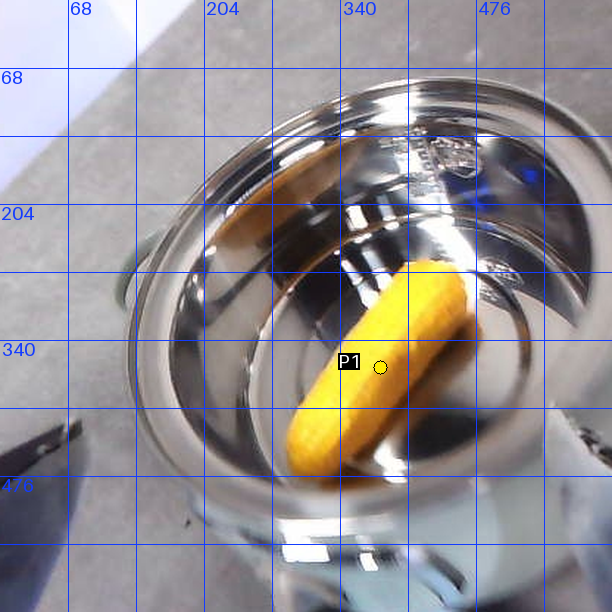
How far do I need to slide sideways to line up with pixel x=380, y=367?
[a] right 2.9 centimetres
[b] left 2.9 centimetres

a

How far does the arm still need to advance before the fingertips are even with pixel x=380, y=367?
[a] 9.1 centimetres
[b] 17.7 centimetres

b

